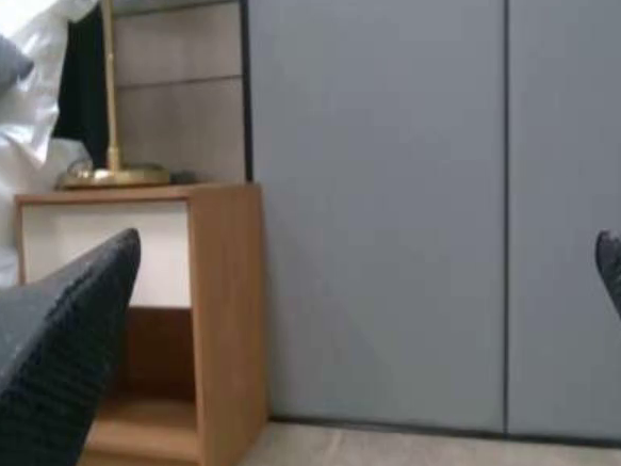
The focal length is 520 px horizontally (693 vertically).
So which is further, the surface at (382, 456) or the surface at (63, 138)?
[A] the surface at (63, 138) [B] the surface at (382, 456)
A

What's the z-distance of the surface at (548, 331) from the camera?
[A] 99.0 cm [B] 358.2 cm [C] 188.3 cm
A

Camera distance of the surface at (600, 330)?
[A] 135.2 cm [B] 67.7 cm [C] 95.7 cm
C

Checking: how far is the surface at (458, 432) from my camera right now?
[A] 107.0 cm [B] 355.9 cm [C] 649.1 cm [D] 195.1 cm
A

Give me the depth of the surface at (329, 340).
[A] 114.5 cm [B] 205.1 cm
A

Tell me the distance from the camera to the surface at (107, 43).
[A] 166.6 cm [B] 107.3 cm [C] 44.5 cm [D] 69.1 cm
B

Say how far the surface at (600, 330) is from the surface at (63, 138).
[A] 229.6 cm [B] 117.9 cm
B

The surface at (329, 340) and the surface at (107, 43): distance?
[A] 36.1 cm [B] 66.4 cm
B

